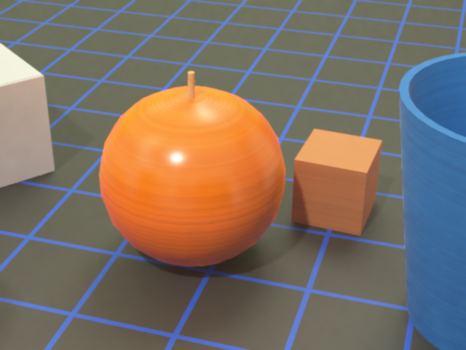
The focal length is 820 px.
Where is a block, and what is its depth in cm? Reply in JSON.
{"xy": [336, 181], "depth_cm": 34.0}
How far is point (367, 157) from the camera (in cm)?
34.5
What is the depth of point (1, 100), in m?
0.361
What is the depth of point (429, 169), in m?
0.251
